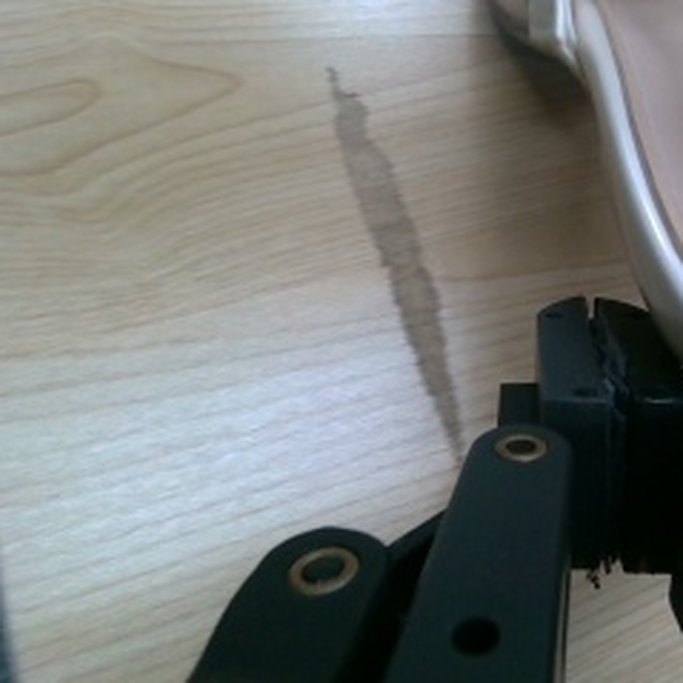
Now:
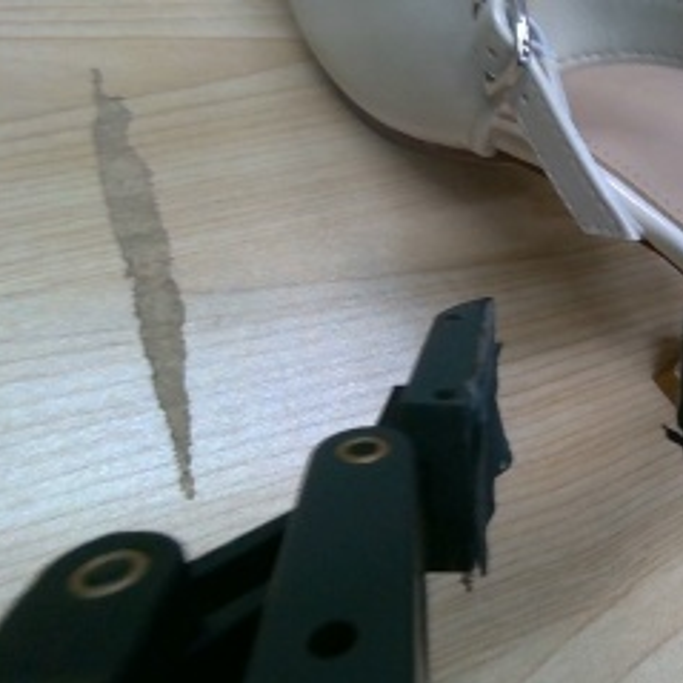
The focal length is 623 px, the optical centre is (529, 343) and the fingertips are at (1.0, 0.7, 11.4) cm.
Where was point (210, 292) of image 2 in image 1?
[459, 280]
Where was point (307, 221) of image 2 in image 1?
[535, 209]
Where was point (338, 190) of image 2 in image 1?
[560, 178]
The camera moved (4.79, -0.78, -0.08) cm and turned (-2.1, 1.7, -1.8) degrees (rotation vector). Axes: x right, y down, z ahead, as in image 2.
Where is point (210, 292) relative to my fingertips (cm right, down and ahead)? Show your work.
In image 1: (459, 280)
Lens distortion: small
With the camera's turn undone = (459, 280) rotated by (2.1, -1.7, 1.8) degrees = (442, 254)
Parallax in x = 442 − 210 = 232 px
Pixels from centre = 442 − 529 = -87 px
Depth = (focal length × move right − pixels from centre × move ahead) / parallax = (623 × 4.79 − (-87) × (-0.08)) / 232 = (2984.17 − 6.96) / 232 = 2977.21 / 232 = 12.8 cm
Right of the camera = (x − centre x) × depth / focal length = (210 − 529) × 12.8 / 623 = -6.6 cm
Down from the camera = (y − centre y) × depth / focal length = (292 − 343) × 12.8 / 623 = -1.0 cm
From the fingertips = (right, down, depth) − fingertips = (-6.6, -1.0, 12.8) − (1.0, 0.7, 11.4) = (-7.6, -1.7, 1.4) cm
Between the fingers? no
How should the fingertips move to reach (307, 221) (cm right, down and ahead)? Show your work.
In image 1: (535, 209)
Lens distortion: small
With the camera's turn undone = (535, 209) rotated by (2.1, -1.7, 1.8) degrees = (521, 185)
Parallax in x = 521 − 307 = 214 px
Pixels from centre = 521 − 529 = -8 px
Depth = (focal length × move right − pixels from centre × move ahead) / parallax = (623 × 4.79 − (-8) × (-0.08)) / 214 = (2984.17 − 0.64) / 214 = 2983.53 / 214 = 13.9 cm
Right of the camera = (x − centre x) × depth / focal length = (307 − 529) × 13.9 / 623 = -5.0 cm
Down from the camera = (y − centre y) × depth / focal length = (221 − 343) × 13.9 / 623 = -2.7 cm
From the fingertips = (right, down, depth) − fingertips = (-5.0, -2.7, 13.9) − (1.0, 0.7, 11.4) = (-6.0, -3.4, 2.5) cm
Between the fingers? no
